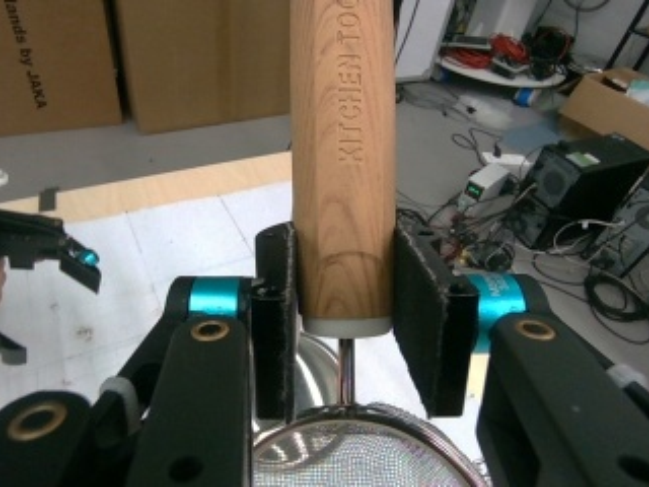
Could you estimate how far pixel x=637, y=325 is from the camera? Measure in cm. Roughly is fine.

147 cm

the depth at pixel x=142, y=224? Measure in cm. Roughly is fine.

56 cm

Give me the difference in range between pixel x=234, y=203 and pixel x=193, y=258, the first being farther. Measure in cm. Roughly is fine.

9 cm

